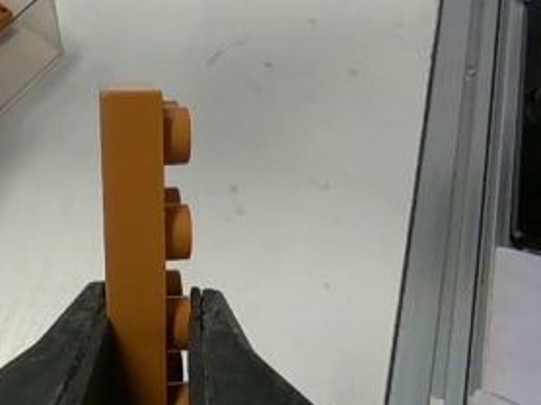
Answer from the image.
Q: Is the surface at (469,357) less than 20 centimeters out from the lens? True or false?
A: False
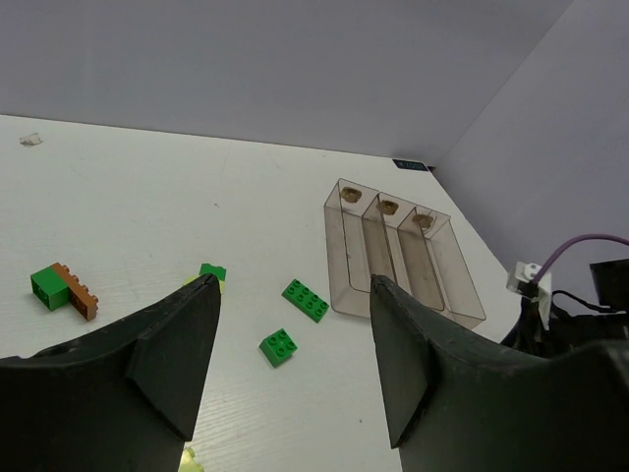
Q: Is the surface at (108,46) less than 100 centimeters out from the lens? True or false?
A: True
